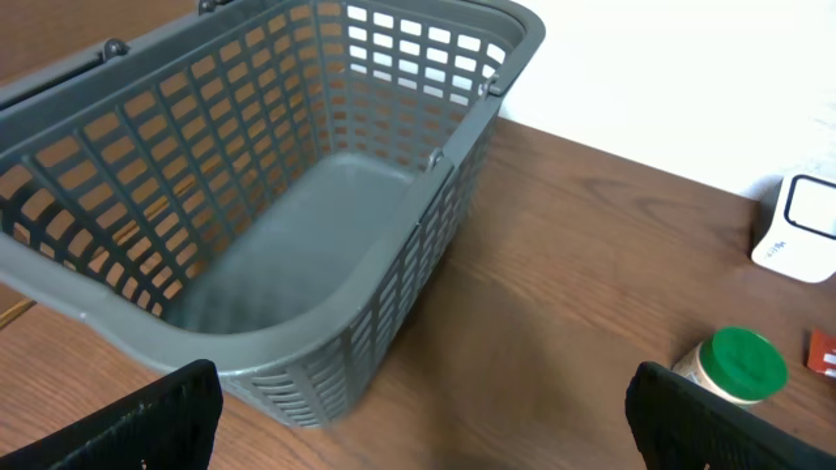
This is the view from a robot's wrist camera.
1. Which side of the gripper, right or left, faces away from the green lid in the camera image?
left
2. One statement says the basket @ (242, 152) is right of the image centre; another says it is left. Which should be accepted, the first or the second?
the second
